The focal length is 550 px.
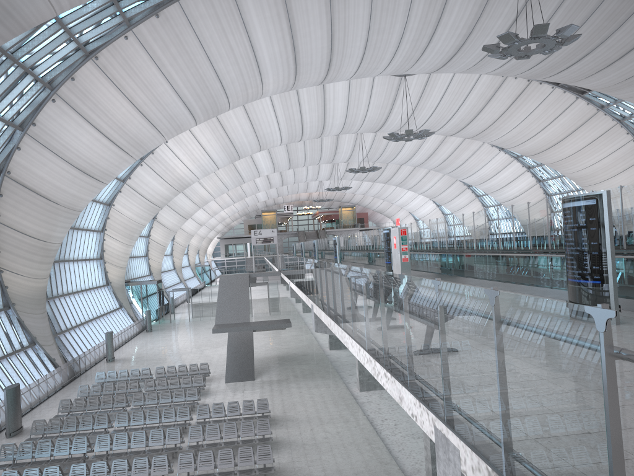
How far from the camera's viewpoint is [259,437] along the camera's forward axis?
18.7m

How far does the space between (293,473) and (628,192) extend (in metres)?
11.2

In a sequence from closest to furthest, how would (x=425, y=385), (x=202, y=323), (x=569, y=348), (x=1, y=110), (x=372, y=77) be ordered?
(x=569, y=348), (x=425, y=385), (x=1, y=110), (x=372, y=77), (x=202, y=323)

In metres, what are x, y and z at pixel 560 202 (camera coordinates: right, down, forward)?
(6.03, -0.88, 13.61)

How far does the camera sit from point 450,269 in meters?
17.3

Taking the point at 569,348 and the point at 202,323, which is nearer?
the point at 569,348

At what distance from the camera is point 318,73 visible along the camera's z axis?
31.6 meters

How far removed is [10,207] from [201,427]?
1607cm

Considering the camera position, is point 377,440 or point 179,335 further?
point 179,335

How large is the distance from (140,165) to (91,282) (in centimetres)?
971

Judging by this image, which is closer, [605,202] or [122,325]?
[605,202]

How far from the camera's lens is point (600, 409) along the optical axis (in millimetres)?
2144

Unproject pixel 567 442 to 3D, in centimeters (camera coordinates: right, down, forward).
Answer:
(109, 89, 239)

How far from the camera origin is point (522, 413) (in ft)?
9.19

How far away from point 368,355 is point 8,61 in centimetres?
1972

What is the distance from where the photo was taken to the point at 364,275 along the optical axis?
6760 mm

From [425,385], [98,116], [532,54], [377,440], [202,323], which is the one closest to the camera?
[425,385]

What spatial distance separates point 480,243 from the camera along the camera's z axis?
18632 millimetres

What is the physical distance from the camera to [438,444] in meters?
4.26

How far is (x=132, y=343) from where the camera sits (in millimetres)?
41105

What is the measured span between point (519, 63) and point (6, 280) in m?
31.3

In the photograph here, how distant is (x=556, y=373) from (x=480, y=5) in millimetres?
28970

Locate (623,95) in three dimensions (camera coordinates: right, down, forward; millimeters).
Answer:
(20652, -9565, 36961)
